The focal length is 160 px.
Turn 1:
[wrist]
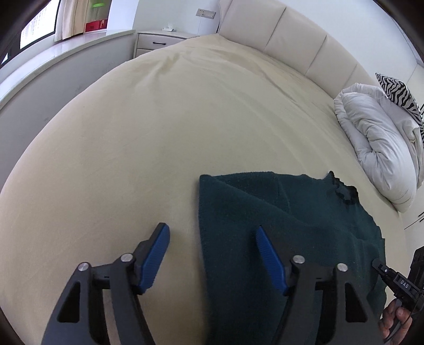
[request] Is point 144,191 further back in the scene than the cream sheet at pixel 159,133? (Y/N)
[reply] N.
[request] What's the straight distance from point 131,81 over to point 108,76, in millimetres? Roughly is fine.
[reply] 56 mm.
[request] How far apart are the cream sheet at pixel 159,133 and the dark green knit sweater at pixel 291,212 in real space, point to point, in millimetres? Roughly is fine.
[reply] 158 mm.
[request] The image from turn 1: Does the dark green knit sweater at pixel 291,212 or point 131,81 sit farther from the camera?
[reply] Point 131,81.
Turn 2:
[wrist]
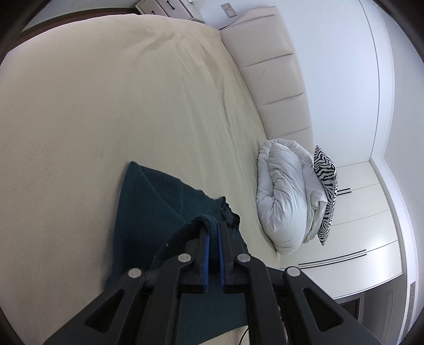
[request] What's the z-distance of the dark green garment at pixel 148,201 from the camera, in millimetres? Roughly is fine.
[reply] 171 mm.
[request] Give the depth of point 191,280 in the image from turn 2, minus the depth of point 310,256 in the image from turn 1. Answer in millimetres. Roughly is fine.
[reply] -59 mm.
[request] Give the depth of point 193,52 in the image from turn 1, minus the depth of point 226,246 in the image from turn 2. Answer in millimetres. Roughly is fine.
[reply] 284 mm.
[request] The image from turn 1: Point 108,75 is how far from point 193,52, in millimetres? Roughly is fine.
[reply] 306 mm.
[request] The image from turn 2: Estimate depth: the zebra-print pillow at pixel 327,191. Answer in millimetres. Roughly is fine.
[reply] 645 mm.
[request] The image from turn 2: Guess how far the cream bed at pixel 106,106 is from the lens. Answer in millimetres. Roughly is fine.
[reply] 137 mm.
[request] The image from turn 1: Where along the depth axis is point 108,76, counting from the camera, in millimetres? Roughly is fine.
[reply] 192 mm.
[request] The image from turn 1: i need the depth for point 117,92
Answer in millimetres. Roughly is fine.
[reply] 174 mm.
